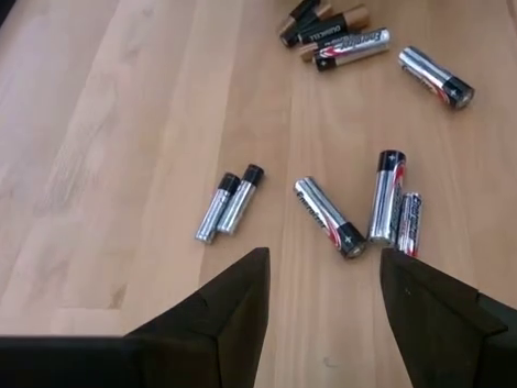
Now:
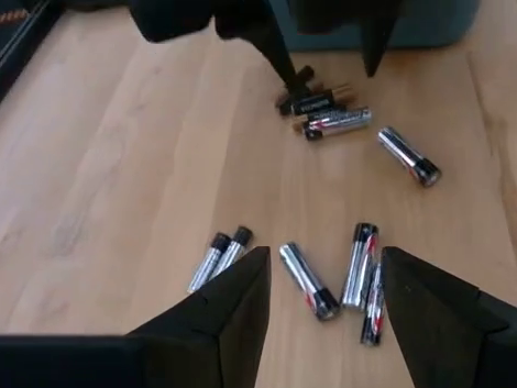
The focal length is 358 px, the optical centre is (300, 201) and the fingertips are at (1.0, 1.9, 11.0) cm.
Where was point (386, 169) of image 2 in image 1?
[410, 92]
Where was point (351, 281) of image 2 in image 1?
[378, 213]
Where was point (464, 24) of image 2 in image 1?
out of view
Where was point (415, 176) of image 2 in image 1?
[444, 98]
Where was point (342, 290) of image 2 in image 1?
[369, 223]
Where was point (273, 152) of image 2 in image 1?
[281, 86]
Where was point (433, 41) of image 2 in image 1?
out of view
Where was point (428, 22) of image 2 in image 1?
out of view
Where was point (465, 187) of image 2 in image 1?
[502, 105]
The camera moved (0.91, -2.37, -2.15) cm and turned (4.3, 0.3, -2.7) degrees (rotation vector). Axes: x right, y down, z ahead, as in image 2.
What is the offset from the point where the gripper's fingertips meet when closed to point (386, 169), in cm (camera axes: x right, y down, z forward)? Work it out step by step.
Match in image 1: (410, 92)
Lens distortion: small
With the camera's turn undone = (410, 92) rotated by (-4.3, -0.3, 2.7) degrees = (410, 126)
Parallax in y = 126 - 169 = -43 px
Pixels from centre = 126 - 201 = -75 px
Depth = (focal length * move down - pixels from centre * move ahead) / parallax = (358 * (-2.37) - (-75) * (-2.15)) / (-43) = (-848.46 - 161.25) / (-43) = -1009.71 / (-43) = 23.5 cm
Right of the camera = (x - centre x) * depth / focal length = (386 - 300) * 23.5 / 358 = 5.6 cm
Down from the camera = (y - centre y) * depth / focal length = (169 - 201) * 23.5 / 358 = -2.1 cm
From the fingertips = (right, down, depth) - fingertips = (5.6, -2.1, 23.5) - (1.0, 1.9, 11.0) = (4.6, -4.0, 12.5) cm
Between the fingers? no
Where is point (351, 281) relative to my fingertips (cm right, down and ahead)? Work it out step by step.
Match in image 1: (378, 213)
Lens distortion: small
With the camera's turn undone = (378, 213) rotated by (-4.3, -0.3, 2.7) degrees = (375, 244)
Parallax in y = 244 - 281 = -37 px
Pixels from centre = 244 - 201 = 43 px
Depth = (focal length * move down - pixels from centre * move ahead) / parallax = (358 * (-2.37) - 43 * (-2.15)) / (-37) = (-848.46 - (-92.45)) / (-37) = -756.01 / (-37) = 20.4 cm
Right of the camera = (x - centre x) * depth / focal length = (351 - 300) * 20.4 / 358 = 2.9 cm
Down from the camera = (y - centre y) * depth / focal length = (281 - 201) * 20.4 / 358 = 4.6 cm
From the fingertips = (right, down, depth) - fingertips = (2.9, 4.6, 20.4) - (1.0, 1.9, 11.0) = (1.9, 2.7, 9.4) cm
Between the fingers? no
